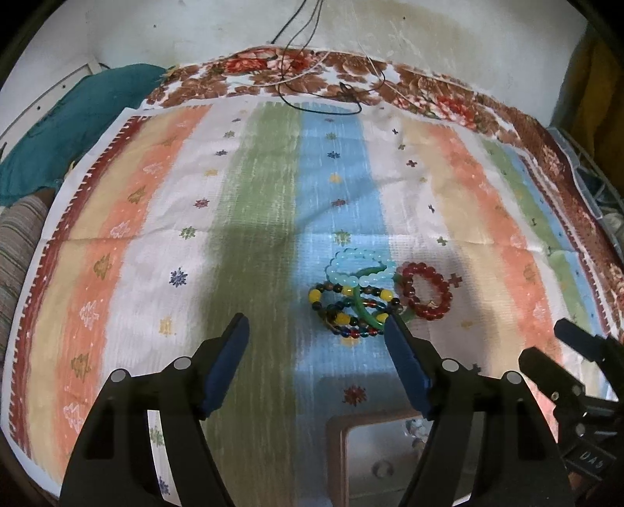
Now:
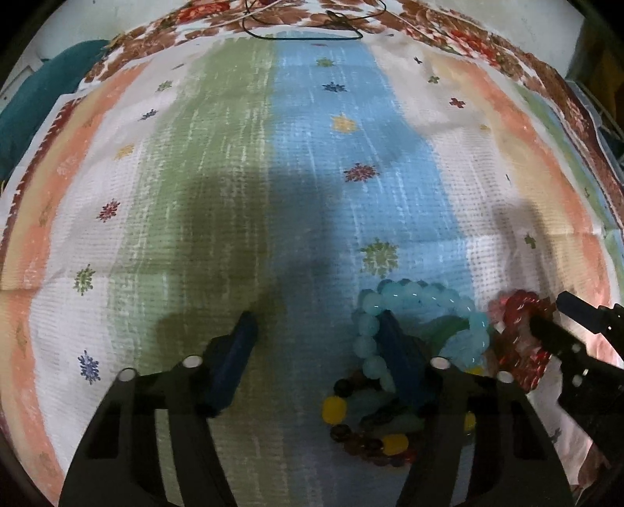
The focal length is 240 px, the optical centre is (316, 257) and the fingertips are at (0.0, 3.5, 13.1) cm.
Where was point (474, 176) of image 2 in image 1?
[402, 206]
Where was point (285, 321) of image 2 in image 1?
[298, 259]
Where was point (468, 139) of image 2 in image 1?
[406, 187]
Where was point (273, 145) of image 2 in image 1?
[298, 187]
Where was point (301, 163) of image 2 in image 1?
[311, 197]
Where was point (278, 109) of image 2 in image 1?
[301, 167]
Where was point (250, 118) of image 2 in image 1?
[286, 170]
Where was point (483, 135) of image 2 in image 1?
[418, 184]
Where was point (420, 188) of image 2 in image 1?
[367, 211]
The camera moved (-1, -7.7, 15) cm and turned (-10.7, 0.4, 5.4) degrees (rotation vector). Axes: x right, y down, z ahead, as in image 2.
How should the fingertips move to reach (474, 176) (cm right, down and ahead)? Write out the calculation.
In image 1: (402, 206)
Lens distortion: too large to triangulate
Estimated depth: about 14.7 cm
Right of the camera: about 12.1 cm
Down from the camera: about -6.2 cm
Offset = (right, down, depth) - fingertips = (12.1, -6.2, 14.7) - (0.0, 3.5, 13.1) = (12.1, -9.7, 1.6) cm
Between the fingers? no
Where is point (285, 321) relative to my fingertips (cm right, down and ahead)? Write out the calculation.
In image 1: (298, 259)
Lens distortion: small
Corrected for the turn = (298, 259) rotated by (10.7, -0.4, -5.4) degrees = (294, 216)
Shift in y = 216 - 321 = -105 px
Pixels from centre = 216 - 257 = -41 px
Depth = (focal length * move down - pixels from centre * move ahead) / shift = (240 * (-7.7) - (-41) * 15) / (-105) = (-1848 - (-615)) / (-105) = -1233 / (-105) = 11.7 cm
Right of the camera = (x - centre x) * depth / focal length = (285 - 316) * 11.7 / 240 = -1.5 cm
Down from the camera = (y - centre y) * depth / focal length = (321 - 257) * 11.7 / 240 = 3.1 cm
Offset = (right, down, depth) - fingertips = (-1.5, 3.1, 11.7) - (0.0, 3.5, 13.1) = (-1.5, -0.4, -1.4) cm
Between the fingers? yes
